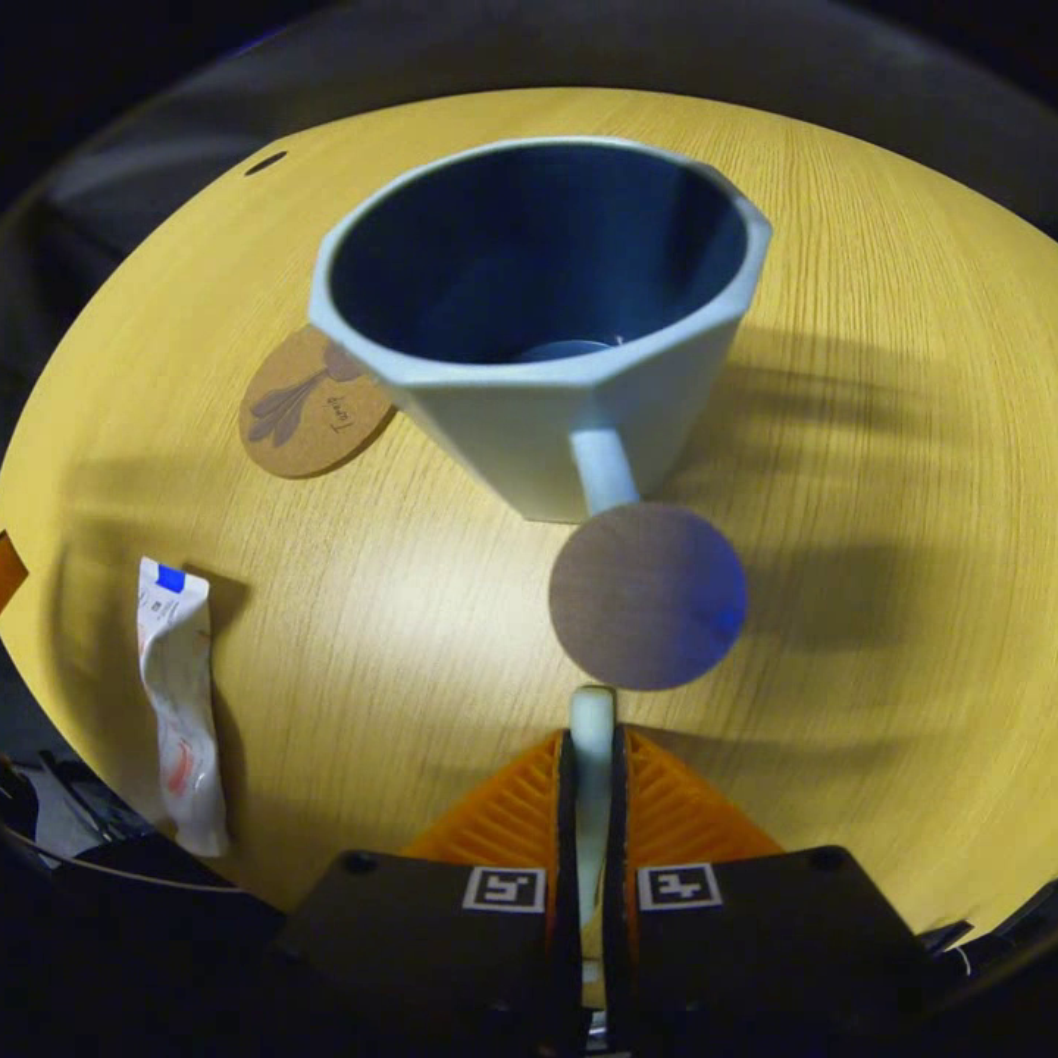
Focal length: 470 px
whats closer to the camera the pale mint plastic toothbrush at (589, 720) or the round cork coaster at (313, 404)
pale mint plastic toothbrush

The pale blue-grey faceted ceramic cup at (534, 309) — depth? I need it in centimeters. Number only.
11.1

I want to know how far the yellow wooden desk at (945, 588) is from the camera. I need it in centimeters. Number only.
12.2

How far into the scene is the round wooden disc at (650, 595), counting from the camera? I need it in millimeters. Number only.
39

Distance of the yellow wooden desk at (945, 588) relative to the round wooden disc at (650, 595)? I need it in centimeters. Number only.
13.8

